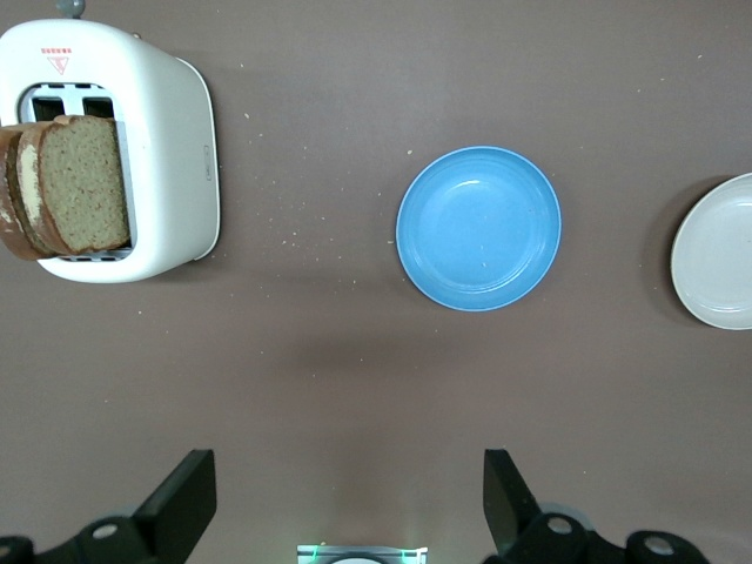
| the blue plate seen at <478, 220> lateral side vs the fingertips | right |
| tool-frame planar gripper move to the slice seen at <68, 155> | left by 23 centimeters, then up by 15 centimeters |
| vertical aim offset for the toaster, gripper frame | up by 22 centimeters |
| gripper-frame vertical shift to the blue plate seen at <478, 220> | up by 11 centimeters |
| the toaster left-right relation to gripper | left |
